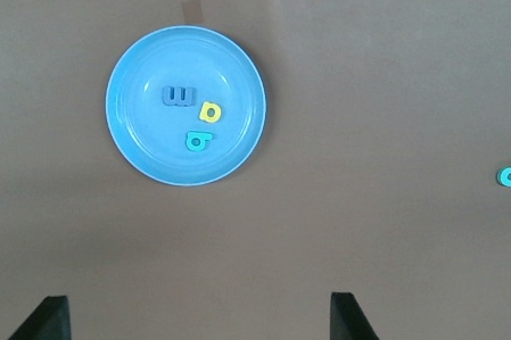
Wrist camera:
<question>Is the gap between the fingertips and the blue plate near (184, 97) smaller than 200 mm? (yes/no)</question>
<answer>No</answer>
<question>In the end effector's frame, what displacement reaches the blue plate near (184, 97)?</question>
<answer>47 mm left, 76 mm up and 403 mm forward</answer>
